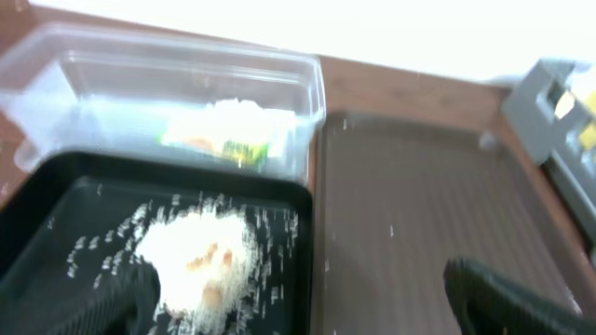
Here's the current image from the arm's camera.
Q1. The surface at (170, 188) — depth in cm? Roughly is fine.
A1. 33 cm

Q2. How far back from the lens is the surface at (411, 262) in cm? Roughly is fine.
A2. 32 cm

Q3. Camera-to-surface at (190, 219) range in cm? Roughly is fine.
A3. 31 cm

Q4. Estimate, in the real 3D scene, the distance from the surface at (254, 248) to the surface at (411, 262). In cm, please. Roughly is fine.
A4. 16 cm

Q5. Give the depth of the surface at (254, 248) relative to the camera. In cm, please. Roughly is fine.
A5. 30 cm

